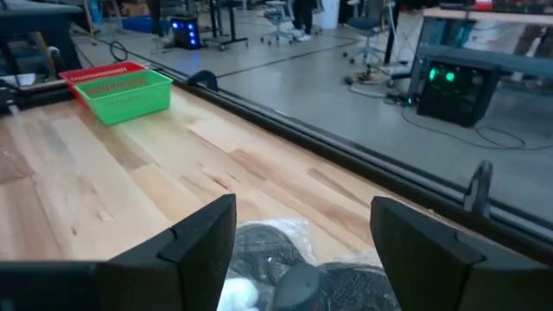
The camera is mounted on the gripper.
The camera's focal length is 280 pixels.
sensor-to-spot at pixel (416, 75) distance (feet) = 9
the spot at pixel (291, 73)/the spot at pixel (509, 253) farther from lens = spot at pixel (291, 73)
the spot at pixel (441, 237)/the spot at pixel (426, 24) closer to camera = spot at pixel (441, 237)
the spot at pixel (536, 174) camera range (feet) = 6
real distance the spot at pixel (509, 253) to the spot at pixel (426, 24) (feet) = 11
